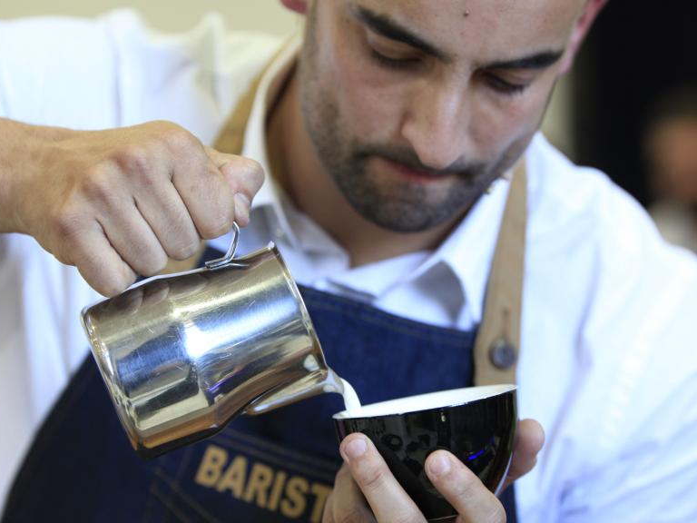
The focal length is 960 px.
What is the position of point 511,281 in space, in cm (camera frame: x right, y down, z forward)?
(22, 3, 127)

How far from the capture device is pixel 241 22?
275 centimetres

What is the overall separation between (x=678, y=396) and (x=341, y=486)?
564mm

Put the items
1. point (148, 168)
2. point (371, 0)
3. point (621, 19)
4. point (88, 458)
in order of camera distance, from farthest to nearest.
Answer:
point (621, 19) → point (88, 458) → point (371, 0) → point (148, 168)

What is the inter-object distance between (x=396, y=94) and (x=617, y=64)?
114 inches

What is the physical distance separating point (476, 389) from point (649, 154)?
282cm

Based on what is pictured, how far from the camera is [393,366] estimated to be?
1164mm

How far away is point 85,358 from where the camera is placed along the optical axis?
1248mm

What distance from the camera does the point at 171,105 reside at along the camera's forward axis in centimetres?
138

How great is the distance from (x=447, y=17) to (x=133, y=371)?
47 centimetres

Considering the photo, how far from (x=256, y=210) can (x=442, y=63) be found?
14.2 inches

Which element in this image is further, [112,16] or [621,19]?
[621,19]

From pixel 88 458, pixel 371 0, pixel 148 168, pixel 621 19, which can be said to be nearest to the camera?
pixel 148 168

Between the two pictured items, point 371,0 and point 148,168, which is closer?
point 148,168

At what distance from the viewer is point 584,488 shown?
1.24 meters

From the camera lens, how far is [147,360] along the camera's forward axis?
821 mm

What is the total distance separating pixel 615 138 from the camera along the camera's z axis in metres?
3.73

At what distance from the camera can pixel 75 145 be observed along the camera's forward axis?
0.87 meters

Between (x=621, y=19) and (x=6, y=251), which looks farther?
(x=621, y=19)

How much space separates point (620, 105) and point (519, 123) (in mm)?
2765

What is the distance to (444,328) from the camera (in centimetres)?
119

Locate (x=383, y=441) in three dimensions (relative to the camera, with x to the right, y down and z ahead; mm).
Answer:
(31, 159, 841)

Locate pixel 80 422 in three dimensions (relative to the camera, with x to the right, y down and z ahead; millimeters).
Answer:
(-342, 205, 1217)
